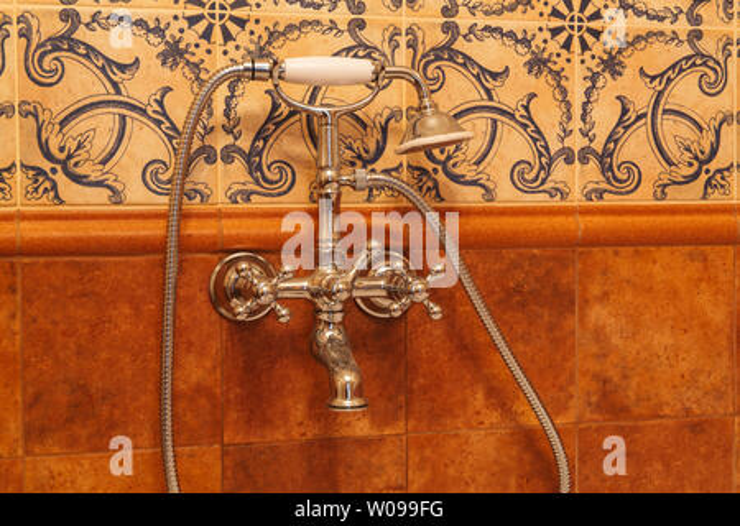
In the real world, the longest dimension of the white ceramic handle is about 0.10 metres.
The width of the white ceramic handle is 0.03 metres.
